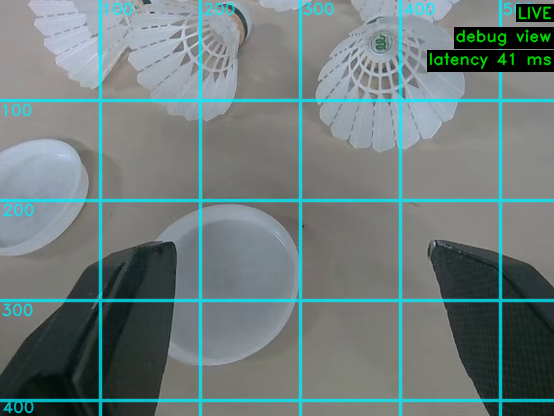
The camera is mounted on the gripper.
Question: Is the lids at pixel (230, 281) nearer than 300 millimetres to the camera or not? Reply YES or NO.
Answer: YES.

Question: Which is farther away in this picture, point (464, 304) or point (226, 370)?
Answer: Point (226, 370).

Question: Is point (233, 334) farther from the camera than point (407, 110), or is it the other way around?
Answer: Point (407, 110).

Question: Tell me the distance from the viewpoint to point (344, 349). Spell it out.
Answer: One hundred thirty millimetres.

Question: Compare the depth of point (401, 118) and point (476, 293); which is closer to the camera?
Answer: Point (476, 293).

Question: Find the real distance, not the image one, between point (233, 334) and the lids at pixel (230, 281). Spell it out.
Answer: Twenty-one millimetres.

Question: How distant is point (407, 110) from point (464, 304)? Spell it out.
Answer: One hundred sixteen millimetres.

